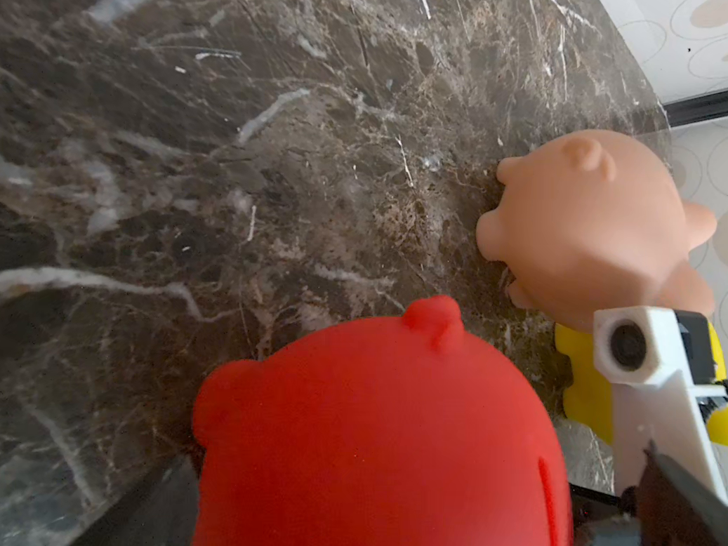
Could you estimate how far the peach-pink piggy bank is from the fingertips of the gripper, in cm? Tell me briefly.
The peach-pink piggy bank is 17.8 centimeters away.
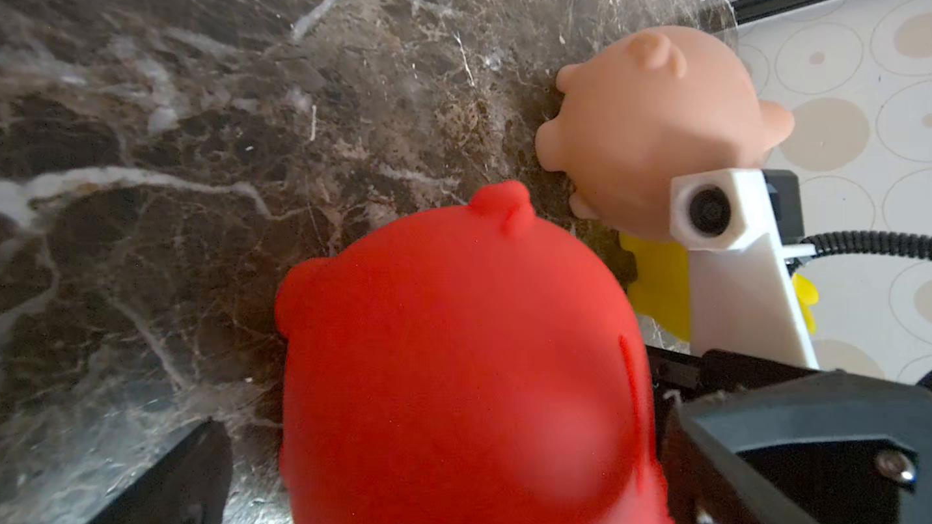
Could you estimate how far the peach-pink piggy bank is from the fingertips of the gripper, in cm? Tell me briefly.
The peach-pink piggy bank is 18.4 centimeters away.
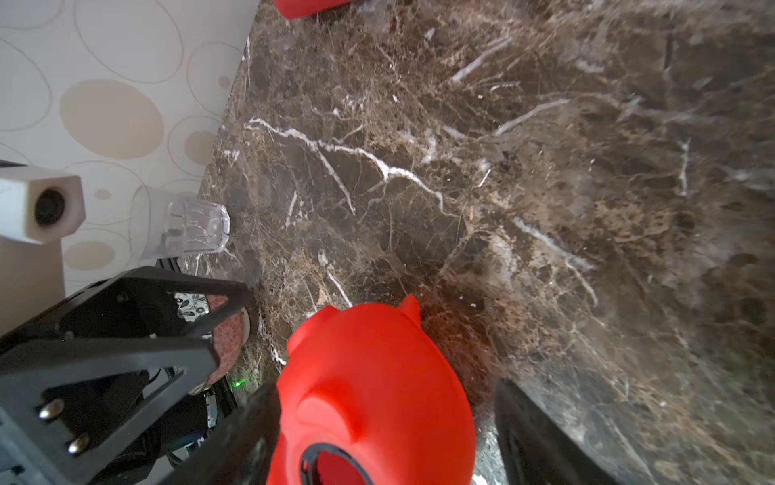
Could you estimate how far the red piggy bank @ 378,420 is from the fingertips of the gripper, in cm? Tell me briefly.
The red piggy bank @ 378,420 is 2.6 centimeters away.
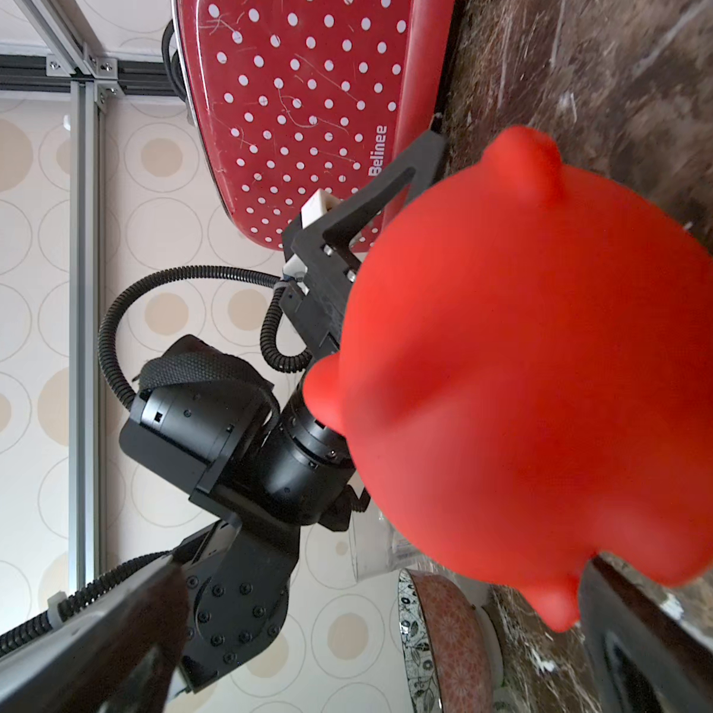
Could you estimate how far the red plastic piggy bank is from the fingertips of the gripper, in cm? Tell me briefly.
The red plastic piggy bank is 6.5 centimeters away.
